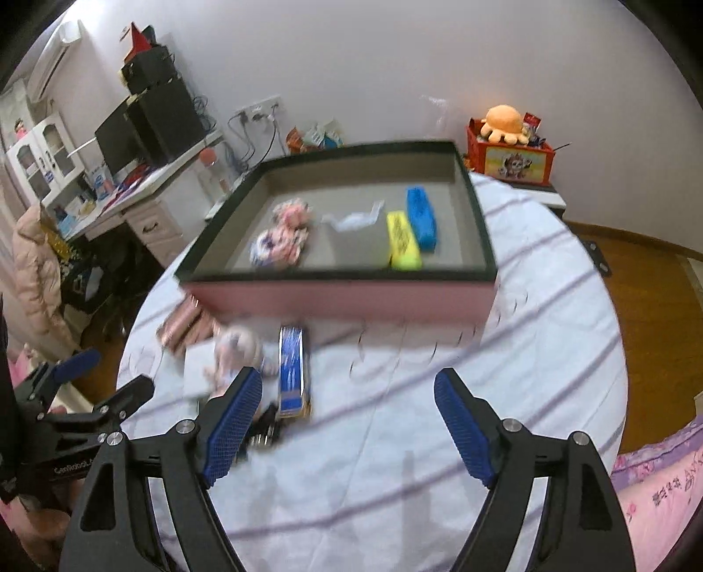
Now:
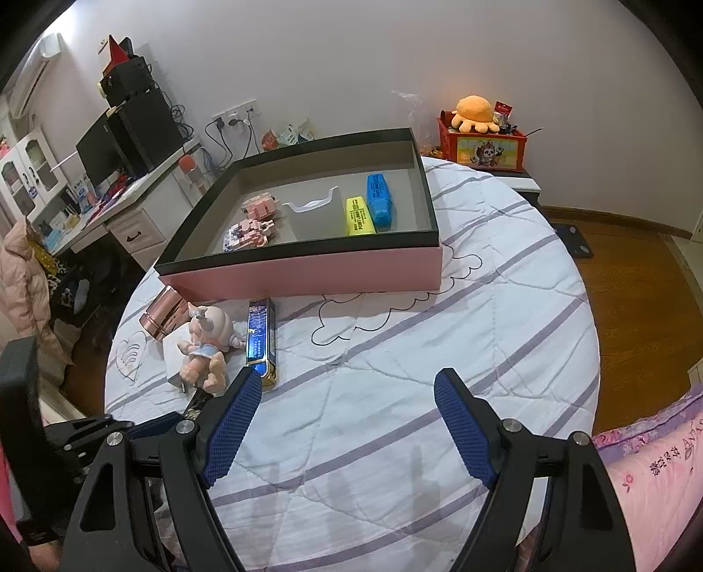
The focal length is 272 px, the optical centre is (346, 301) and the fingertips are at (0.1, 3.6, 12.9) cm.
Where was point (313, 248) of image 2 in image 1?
[354, 272]
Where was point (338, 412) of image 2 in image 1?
[377, 452]
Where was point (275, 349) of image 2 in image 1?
[310, 379]
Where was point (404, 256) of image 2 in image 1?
[455, 290]
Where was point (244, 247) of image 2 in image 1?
[274, 262]
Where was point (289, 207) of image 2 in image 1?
[328, 225]
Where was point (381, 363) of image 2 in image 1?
[423, 403]
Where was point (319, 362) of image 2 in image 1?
[358, 396]
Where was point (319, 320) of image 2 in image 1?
[359, 349]
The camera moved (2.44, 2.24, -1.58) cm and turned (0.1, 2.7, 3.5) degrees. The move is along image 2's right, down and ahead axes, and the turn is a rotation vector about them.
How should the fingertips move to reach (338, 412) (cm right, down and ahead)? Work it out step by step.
In image 1: (377, 452)
Lens distortion: too large to triangulate
Estimated depth ≈ 17.2 cm
Right of the camera ≈ -0.6 cm
Down from the camera ≈ 7.5 cm
From the fingertips = (right, down, depth) − fingertips = (-0.6, 7.5, 17.2) − (0.1, 3.6, 12.9) = (-0.7, 3.9, 4.3) cm
Would the fingertips close on that exact spot? no
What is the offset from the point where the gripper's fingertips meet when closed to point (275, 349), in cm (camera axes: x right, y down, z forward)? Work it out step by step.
In image 1: (310, 379)
Lens distortion: small
Corrected for the turn = (310, 379) rotated by (-0.1, -2.7, -3.5) degrees = (302, 383)
Disparity in y = 383 − 349 = 34 px
Pixels from centre = 383 − 301 = 82 px
Depth = (focal length × move down − pixels from centre × move ahead) / disparity = (272 × 2.24 − 82 × (-1.58)) / 34 = (609.28 − (-129.56)) / 34 = 738.84 / 34 = 21.7 cm
Right of the camera ≈ -5.9 cm
Down from the camera ≈ 3.9 cm
From the fingertips = (right, down, depth) − fingertips = (-5.9, 3.9, 21.7) − (0.1, 3.6, 12.9) = (-6.0, 0.3, 8.8) cm
Would the fingertips close on that exact spot? no
